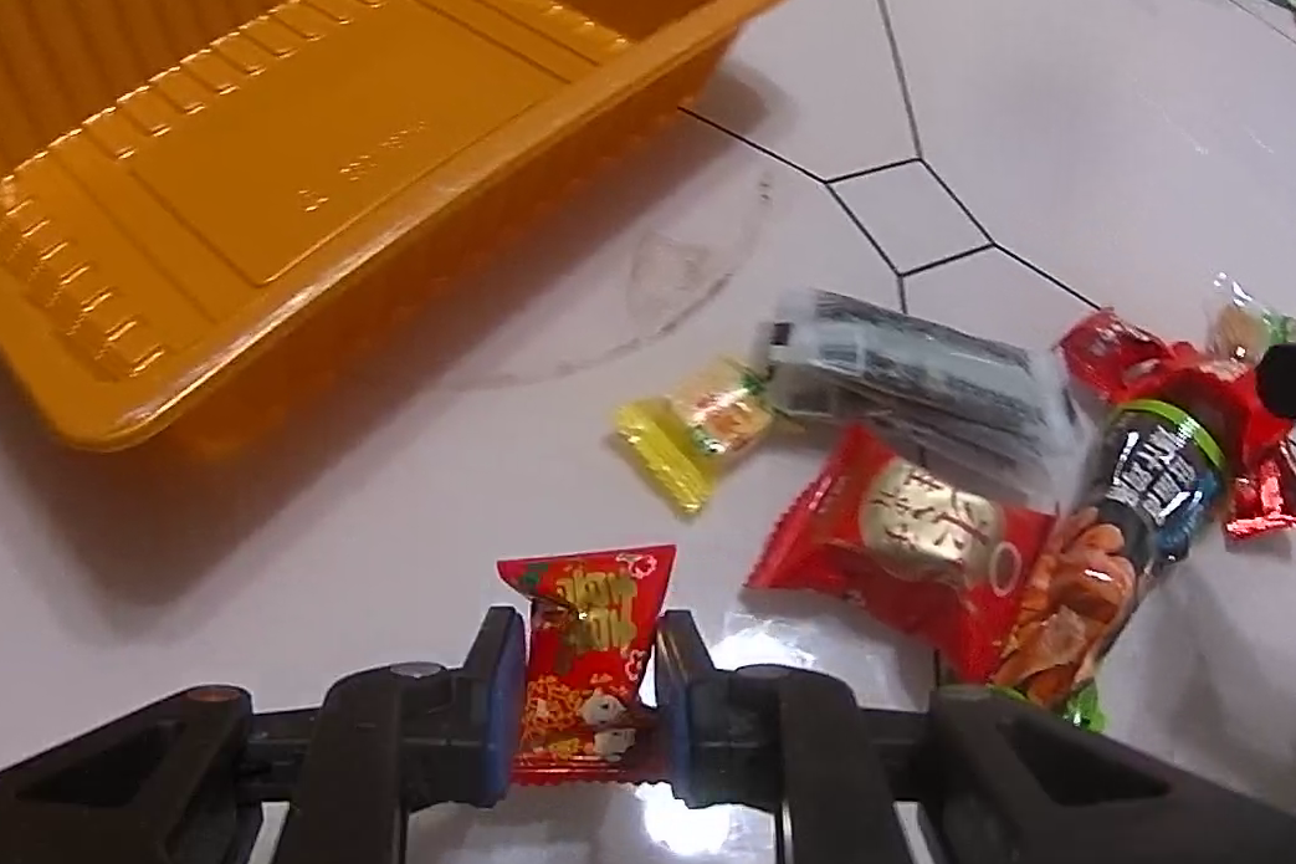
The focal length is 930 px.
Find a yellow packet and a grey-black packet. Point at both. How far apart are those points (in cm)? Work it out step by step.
Yellow packet: pixel (706, 427), depth ≈ 23.7 cm
Grey-black packet: pixel (917, 377), depth ≈ 22.8 cm
Gap across the image ≈ 5.6 cm
Depth gap = 23.7 - 22.8 = 0.9 cm
Total distance = sqrt(gap across the image^2 + depth gap^2) = sqrt(5.6^2 + 0.9^2) = 5.7 cm
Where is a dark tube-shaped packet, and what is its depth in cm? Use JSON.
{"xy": [1141, 489], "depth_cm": 22.7}
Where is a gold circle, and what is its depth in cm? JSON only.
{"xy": [892, 538], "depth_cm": 20.2}
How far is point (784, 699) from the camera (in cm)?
9.7
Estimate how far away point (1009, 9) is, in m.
0.396
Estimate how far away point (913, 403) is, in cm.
22.9
